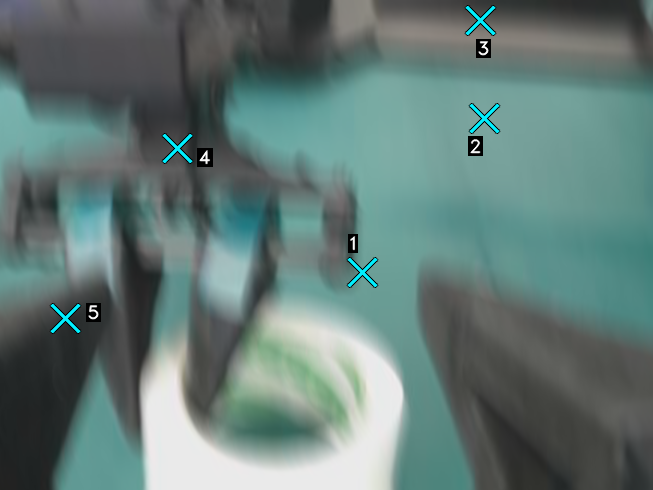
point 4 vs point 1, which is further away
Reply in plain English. Between point 4 and point 1, the more distant from the lens is point 1.
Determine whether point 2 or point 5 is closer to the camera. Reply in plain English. Between point 2 and point 5, the one closer to the camera is point 5.
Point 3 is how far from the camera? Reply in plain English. Along the camera's viewing axis, point 3 is 0.975m out.
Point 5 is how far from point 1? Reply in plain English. Point 1 and point 5 are 0.458m apart.
